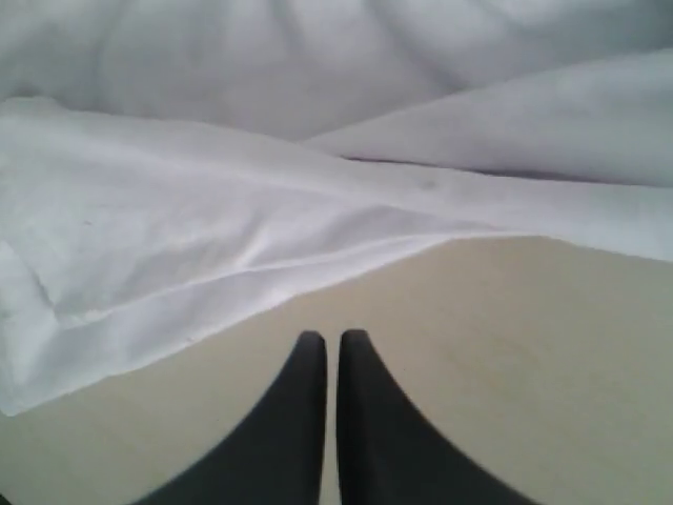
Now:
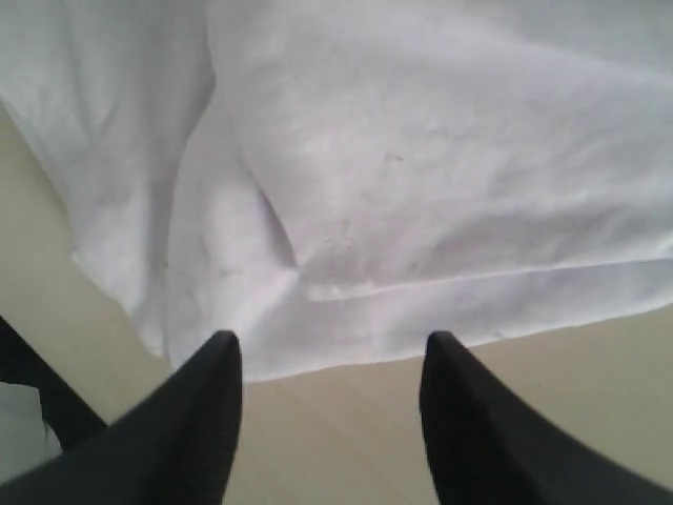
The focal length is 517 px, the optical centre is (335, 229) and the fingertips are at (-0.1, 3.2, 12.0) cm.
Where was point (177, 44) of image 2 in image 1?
out of view
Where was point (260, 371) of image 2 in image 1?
[47, 389]
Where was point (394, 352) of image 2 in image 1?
[134, 362]
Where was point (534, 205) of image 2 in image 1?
[171, 246]
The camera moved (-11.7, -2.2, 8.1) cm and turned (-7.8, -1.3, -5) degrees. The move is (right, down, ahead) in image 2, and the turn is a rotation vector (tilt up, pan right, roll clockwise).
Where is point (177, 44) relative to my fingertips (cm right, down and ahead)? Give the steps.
Match in image 1: out of view, so can't triangulate
Depth by eye: about 18.2 cm
Right of the camera = (x - centre x) * depth / focal length = (177 - 335) * 18.2 / 517 = -5.6 cm
Down from the camera = (y - centre y) * depth / focal length = (44 - 229) * 18.2 / 517 = -6.5 cm
From the fingertips = (right, down, depth) - fingertips = (-5.6, -6.5, 18.2) - (-0.1, 3.2, 12.0) = (-5.5, -9.7, 6.2) cm
Is that point where the fingertips would close? no
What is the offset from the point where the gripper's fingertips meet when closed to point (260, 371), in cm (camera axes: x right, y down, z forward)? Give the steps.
Match in image 1: (47, 389)
Lens distortion: small
Corrected for the turn = (47, 389) rotated by (7.8, 1.3, 5) degrees = (61, 289)
Shift in x = 61 - 260 = -199 px
Pixels from centre = 61 - 335 = -274 px
Depth = (focal length * move right - pixels from centre * move ahead) / shift = (517 * (-11.7) - (-274) * 8.1) / (-199) = (-6048.9 - (-2219.4)) / (-199) = -3829.5 / (-199) = 19.2 cm
Right of the camera = (x - centre x) * depth / focal length = (260 - 335) * 19.2 / 517 = -2.8 cm
Down from the camera = (y - centre y) * depth / focal length = (371 - 229) * 19.2 / 517 = 5.3 cm
From the fingertips = (right, down, depth) - fingertips = (-2.8, 5.3, 19.2) - (-0.1, 3.2, 12.0) = (-2.7, 2.1, 7.2) cm
Is that point where the fingertips would close? no
